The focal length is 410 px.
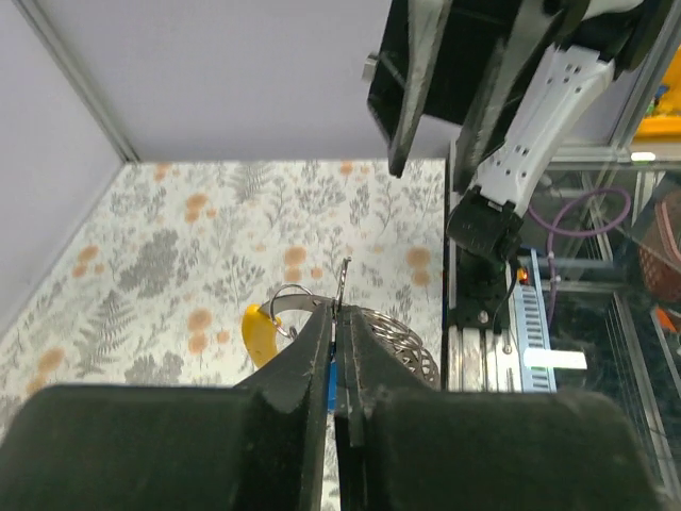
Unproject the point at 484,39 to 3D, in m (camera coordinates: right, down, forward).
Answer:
(0.063, -0.099, 0.183)

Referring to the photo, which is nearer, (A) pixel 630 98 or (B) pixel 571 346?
(B) pixel 571 346

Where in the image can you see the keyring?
[410, 351]

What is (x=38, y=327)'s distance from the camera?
0.681 m

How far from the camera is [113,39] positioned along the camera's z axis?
75.5cm

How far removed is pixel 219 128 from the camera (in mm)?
873

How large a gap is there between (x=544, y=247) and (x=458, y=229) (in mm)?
200

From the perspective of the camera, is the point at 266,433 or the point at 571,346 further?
the point at 571,346

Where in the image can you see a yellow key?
[255, 332]

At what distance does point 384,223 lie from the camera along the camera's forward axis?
71.3cm

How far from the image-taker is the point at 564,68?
1.495 feet

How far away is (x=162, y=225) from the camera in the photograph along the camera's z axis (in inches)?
31.16

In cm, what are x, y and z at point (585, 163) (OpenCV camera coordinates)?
(44.0, -17.7, 74.4)

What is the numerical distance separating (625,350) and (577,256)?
0.160 metres

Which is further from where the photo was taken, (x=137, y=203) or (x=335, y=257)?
(x=137, y=203)

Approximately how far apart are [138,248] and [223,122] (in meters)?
0.312

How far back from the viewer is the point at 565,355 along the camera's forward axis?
0.529m

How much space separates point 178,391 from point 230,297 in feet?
2.135

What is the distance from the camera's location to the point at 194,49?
0.747 m
